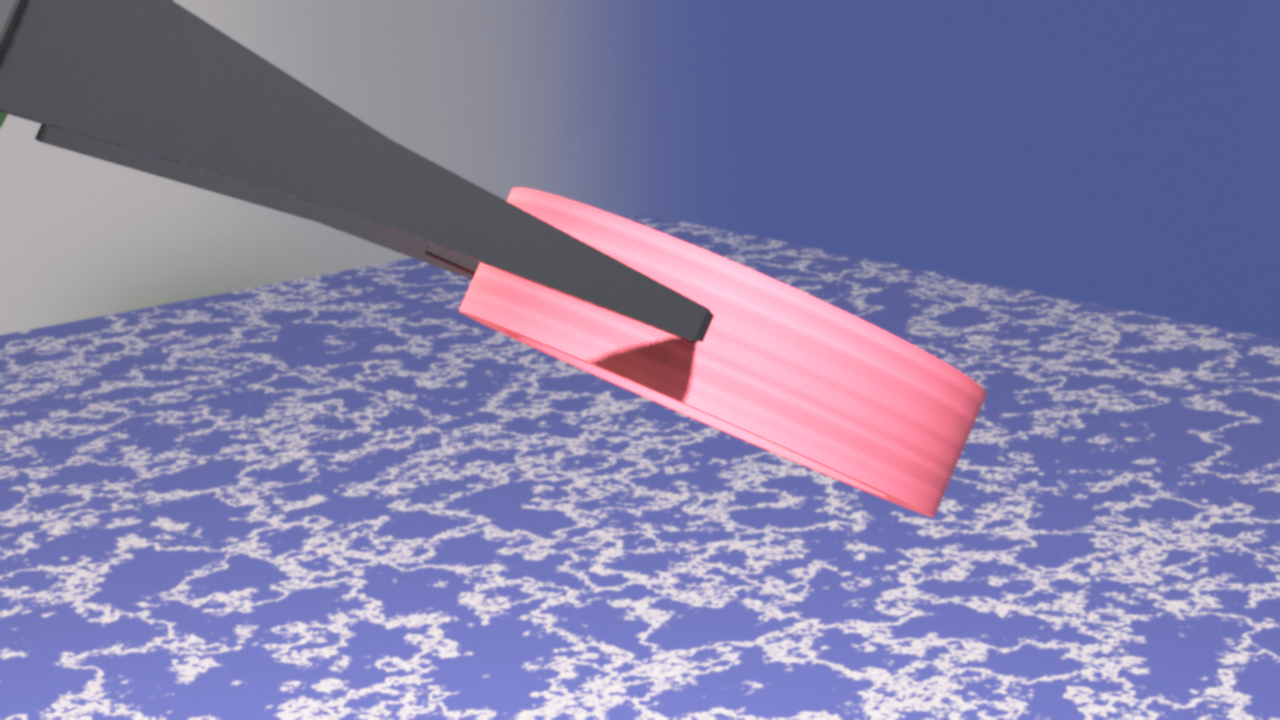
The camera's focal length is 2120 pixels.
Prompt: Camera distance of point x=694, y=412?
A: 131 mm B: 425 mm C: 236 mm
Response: B

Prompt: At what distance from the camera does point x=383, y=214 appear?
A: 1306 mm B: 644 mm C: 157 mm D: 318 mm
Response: D

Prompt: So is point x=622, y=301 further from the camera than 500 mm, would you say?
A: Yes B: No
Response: B

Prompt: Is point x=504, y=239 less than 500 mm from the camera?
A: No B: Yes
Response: B

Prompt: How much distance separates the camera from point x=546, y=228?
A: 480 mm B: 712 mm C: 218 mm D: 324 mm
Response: D

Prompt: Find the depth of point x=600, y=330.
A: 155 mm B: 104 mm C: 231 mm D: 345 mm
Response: D

